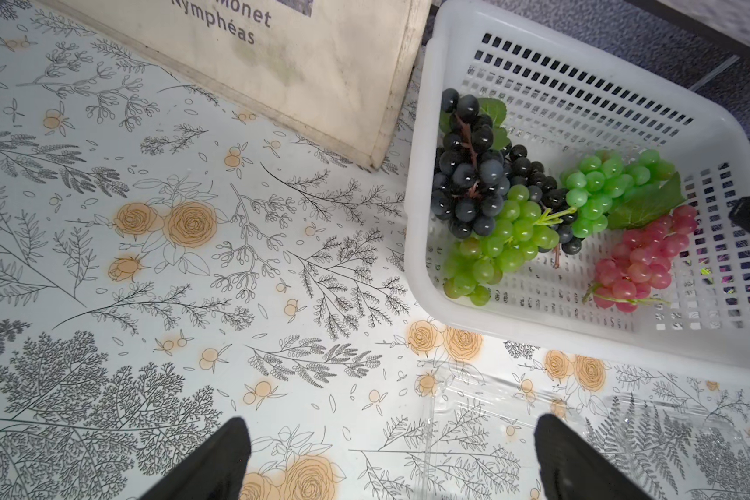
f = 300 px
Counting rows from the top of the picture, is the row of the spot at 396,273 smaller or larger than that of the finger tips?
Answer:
Smaller
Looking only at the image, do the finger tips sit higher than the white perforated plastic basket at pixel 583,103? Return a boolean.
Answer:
False
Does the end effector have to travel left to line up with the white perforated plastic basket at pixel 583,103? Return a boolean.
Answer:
False
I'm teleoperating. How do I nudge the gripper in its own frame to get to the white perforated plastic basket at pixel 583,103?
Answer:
20.2 centimeters right / 8.7 centimeters up / 27.9 centimeters forward
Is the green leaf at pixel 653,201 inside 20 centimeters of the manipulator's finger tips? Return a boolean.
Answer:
False
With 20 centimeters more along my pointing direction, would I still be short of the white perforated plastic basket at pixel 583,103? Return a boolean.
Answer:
True
